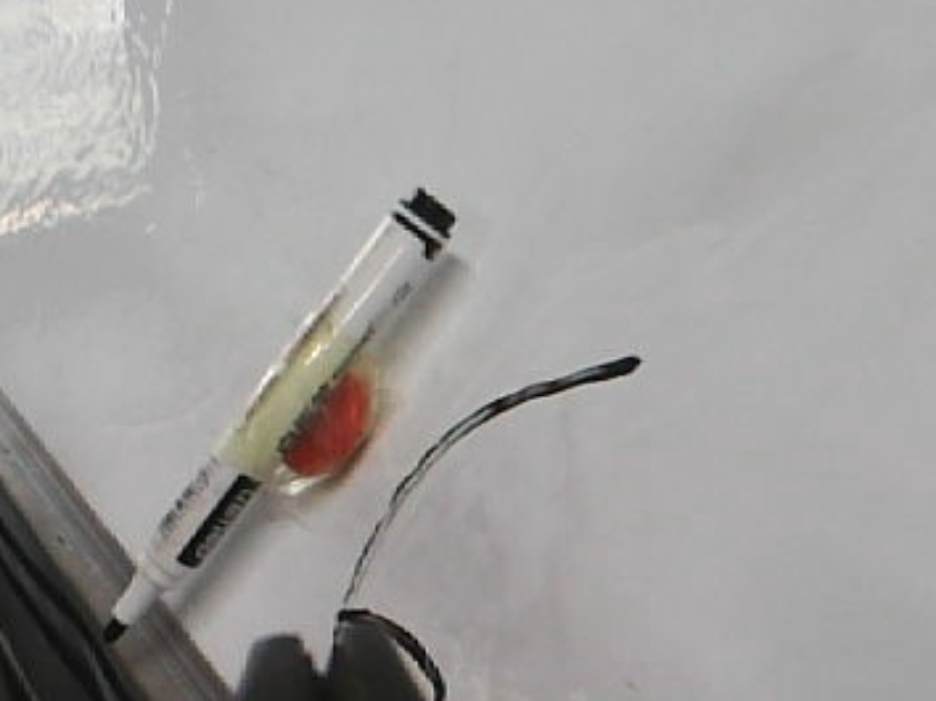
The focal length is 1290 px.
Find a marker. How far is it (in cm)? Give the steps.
Position in the image: (308, 408)
Endpoints: (195, 571), (453, 215)
Apparent span = √((453 - 195)² + (571 - 215)²) = 440 px
Real span ≈ 10.9 cm
Depth = focal length · real span / apparent span = 1290 · 10.9 / 440 = 32.0 cm
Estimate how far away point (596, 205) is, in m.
0.307
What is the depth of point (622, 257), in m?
0.297
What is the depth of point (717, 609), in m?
0.253
